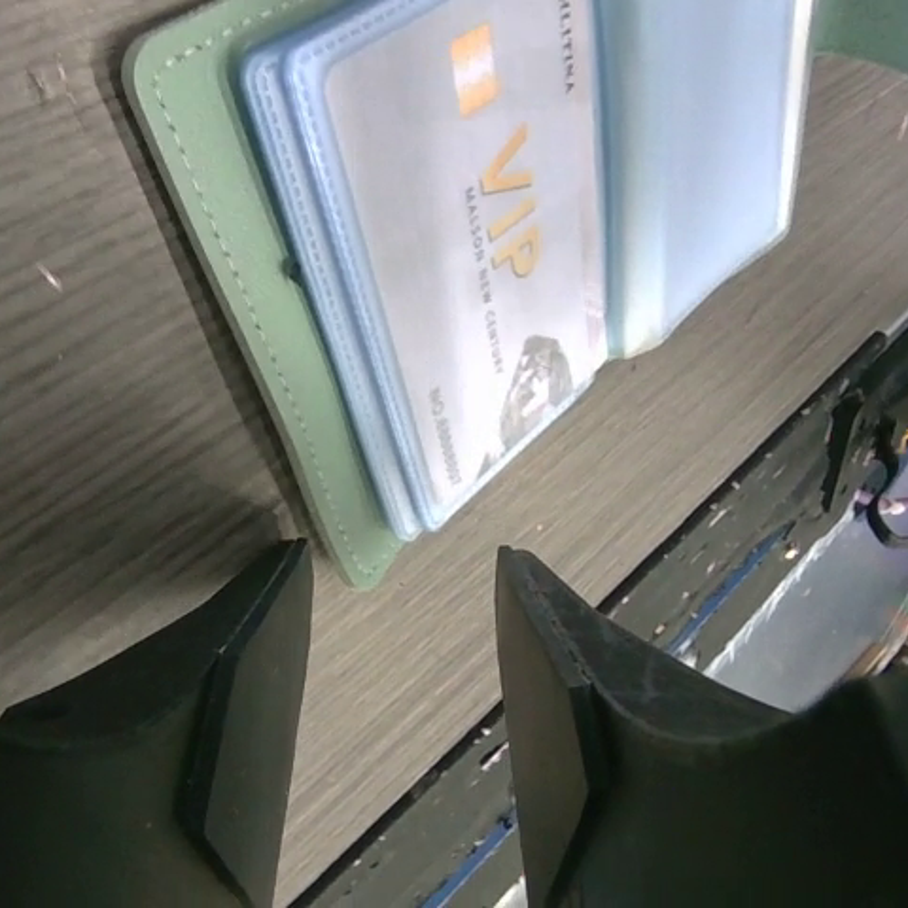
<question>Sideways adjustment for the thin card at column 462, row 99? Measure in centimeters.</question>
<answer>1.0 to the right</answer>
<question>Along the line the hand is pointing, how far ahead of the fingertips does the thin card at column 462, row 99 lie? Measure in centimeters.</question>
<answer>3.7</answer>
